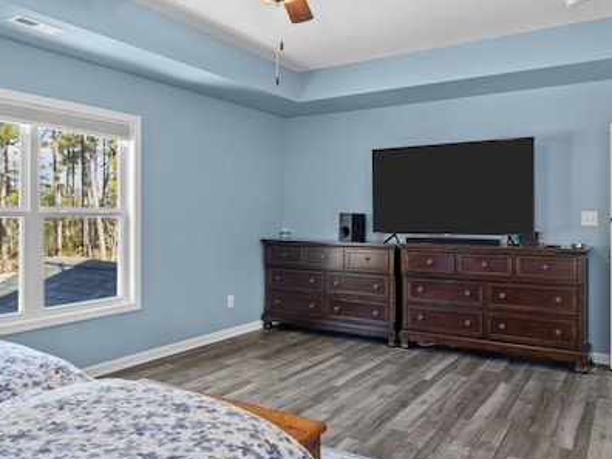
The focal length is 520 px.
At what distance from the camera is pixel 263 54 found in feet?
14.8

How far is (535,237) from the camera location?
425cm

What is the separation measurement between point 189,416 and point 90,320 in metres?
2.80

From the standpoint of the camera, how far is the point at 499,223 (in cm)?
434

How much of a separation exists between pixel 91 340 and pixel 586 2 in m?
4.15

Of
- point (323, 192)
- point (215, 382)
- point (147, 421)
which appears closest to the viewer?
point (147, 421)

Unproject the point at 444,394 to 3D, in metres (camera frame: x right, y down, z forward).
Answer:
(0.91, 1.08, 3.42)

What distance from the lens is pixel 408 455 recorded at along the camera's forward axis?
260 cm

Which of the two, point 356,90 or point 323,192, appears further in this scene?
point 323,192

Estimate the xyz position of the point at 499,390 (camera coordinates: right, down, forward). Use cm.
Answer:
(131, 108, 348)

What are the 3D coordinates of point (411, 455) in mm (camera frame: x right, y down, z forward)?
(528, 1112, 2595)

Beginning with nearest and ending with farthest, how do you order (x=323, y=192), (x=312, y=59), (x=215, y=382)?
(x=215, y=382)
(x=312, y=59)
(x=323, y=192)

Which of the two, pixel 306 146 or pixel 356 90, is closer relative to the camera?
pixel 356 90

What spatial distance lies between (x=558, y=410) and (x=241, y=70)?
341 centimetres

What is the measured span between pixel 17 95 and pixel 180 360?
2280mm

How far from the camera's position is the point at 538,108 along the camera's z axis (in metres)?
4.35

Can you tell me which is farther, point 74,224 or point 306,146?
point 306,146

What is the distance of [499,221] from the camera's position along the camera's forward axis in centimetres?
434

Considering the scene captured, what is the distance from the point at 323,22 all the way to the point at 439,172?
1724 millimetres

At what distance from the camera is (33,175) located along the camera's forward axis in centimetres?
365

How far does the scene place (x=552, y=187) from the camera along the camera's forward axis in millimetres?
4316

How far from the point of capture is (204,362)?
424 centimetres

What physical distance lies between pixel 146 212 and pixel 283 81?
5.73 feet
